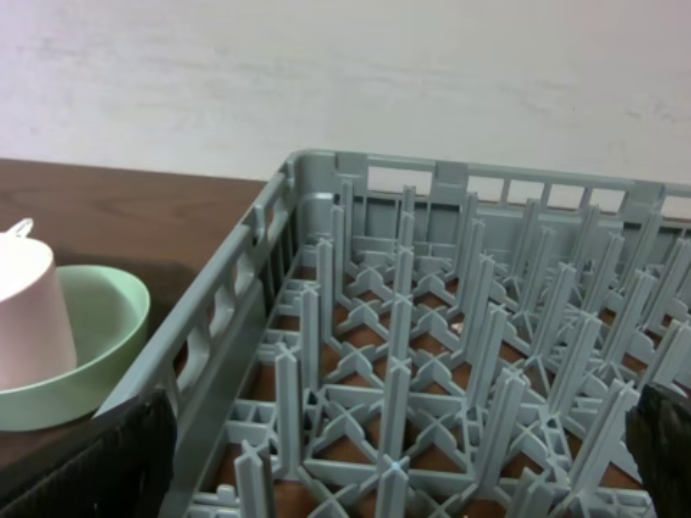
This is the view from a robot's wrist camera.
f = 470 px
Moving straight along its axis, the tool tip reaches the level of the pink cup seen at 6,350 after 13 centimetres.
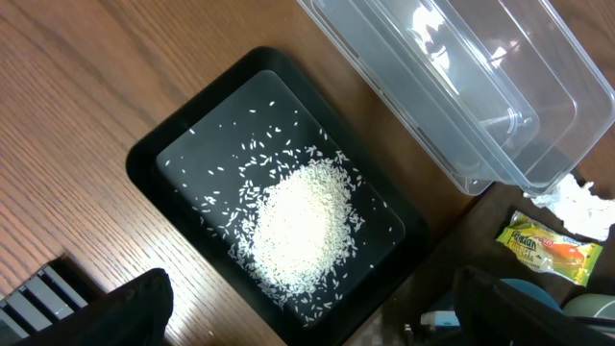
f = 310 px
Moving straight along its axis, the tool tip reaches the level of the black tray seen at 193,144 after 24 centimetres.
